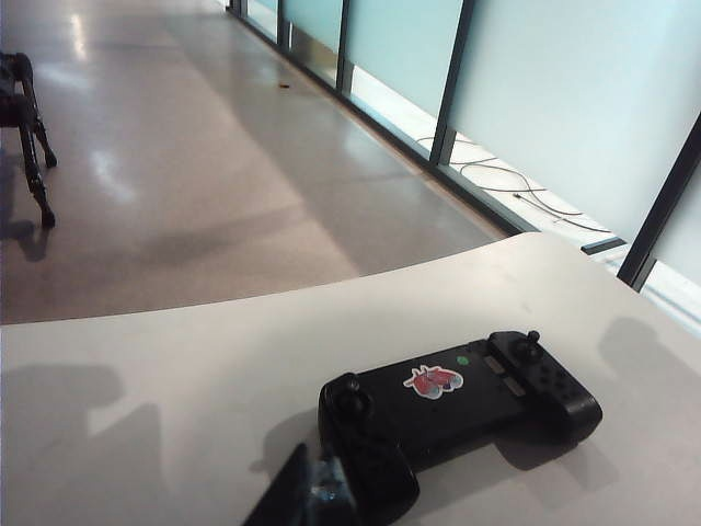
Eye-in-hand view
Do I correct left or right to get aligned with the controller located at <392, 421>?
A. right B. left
A.

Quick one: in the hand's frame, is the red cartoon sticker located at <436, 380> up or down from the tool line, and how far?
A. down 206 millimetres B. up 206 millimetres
A.

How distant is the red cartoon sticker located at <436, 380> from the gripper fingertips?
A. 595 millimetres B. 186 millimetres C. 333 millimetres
C.

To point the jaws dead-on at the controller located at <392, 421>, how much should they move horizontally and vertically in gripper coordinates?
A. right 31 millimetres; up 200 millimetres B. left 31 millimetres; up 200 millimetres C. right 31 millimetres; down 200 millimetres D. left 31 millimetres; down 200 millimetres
C.

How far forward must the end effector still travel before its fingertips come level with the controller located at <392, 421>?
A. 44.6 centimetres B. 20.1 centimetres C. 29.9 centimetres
B.

